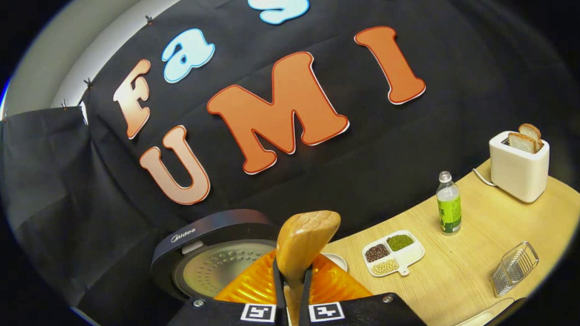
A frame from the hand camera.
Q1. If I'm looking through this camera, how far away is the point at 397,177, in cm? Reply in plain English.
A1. From where the picture was taken, the point at 397,177 is about 61.2 cm away.

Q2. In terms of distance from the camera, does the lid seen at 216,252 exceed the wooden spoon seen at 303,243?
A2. yes

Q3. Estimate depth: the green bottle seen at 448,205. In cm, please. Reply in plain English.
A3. The depth of the green bottle seen at 448,205 is 36.6 cm.

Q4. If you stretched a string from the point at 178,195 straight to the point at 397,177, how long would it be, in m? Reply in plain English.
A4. Going straight from the point at 178,195 to the point at 397,177 covers 0.841 m.

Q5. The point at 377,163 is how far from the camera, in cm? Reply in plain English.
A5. The point at 377,163 has a depth from the camera of 60.5 cm.

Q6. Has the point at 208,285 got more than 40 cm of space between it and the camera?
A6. no

